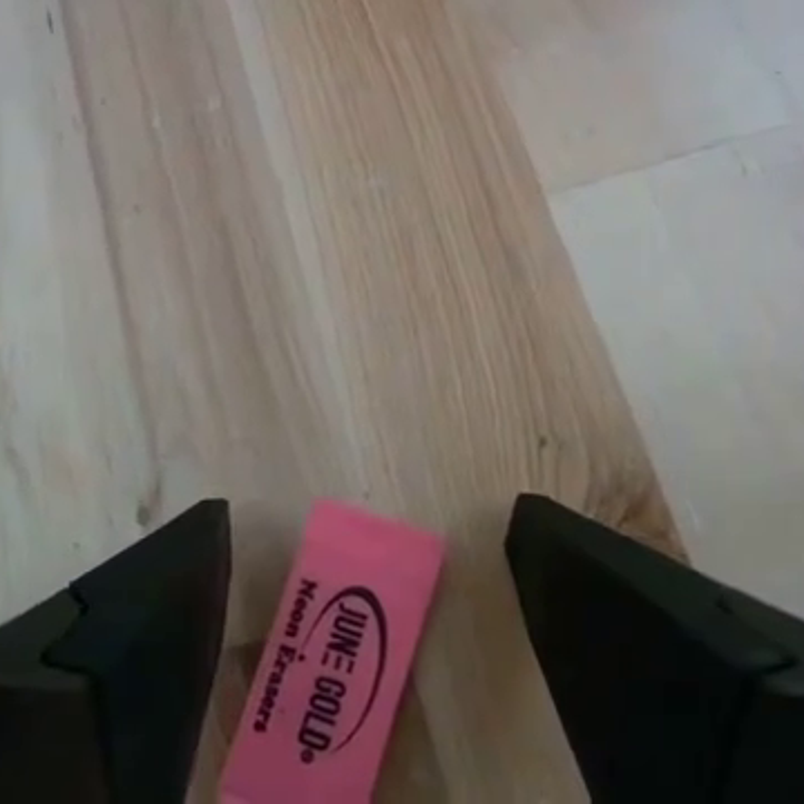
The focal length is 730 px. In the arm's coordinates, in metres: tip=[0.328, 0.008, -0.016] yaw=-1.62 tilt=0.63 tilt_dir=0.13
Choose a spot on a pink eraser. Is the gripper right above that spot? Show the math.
Pink eraser: pixel (333, 655)
Going straight down, the gripper lands at: (377, 535)
Gap right in the image ≈ -0.005 m
Gap up in the image ≈ -0.016 m
Image right, in the arm's axes = (cos(yaw), sin(yaw)) = (cos(-1.62), sin(-1.62)) = (-0.049, -0.999)
Image up, in the arm's axes = (-sin(yaw), cos(yaw)) = (0.999, -0.049)
Move = gap right × image right + gap up × image up = -0.005 × (-0.049, -0.999) + (-0.016) × (0.999, -0.049) = (-0.016, 0.006) m
Target = tip + move = (0.328, 0.008) + (-0.016, 0.006) = (0.312, 0.014) m
Length of the move = √((-0.016)² + 0.006²) = 0.017 m
Lined up (within 0.02 m)? 0.017 < 0.02, so yes
